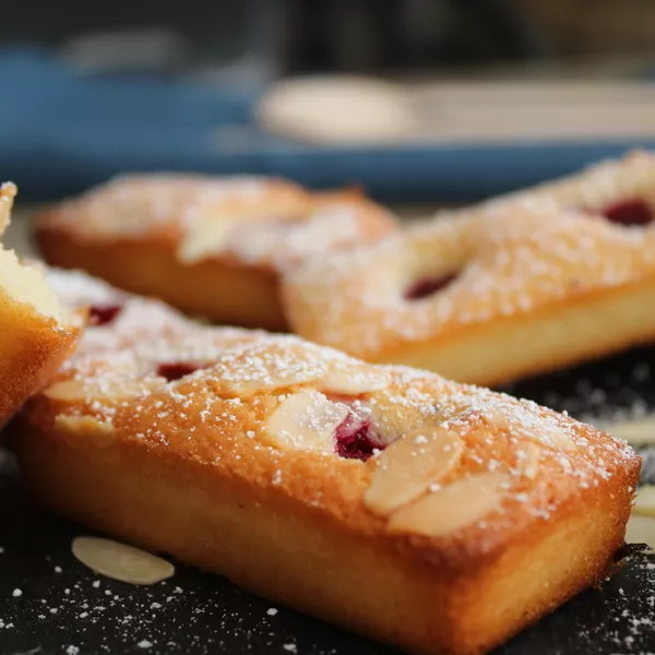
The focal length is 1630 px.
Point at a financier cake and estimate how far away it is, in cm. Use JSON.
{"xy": [206, 239], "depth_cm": 32.1}
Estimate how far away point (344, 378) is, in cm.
22.0
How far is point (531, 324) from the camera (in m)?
0.271
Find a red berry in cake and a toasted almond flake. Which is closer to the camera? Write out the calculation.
Red berry in cake: pixel (428, 286), depth ≈ 28.0 cm
Toasted almond flake: pixel (451, 505), depth ≈ 19.4 cm
Depths: 19.4 < 28.0
Closer to the camera: toasted almond flake
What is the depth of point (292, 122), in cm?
42.9
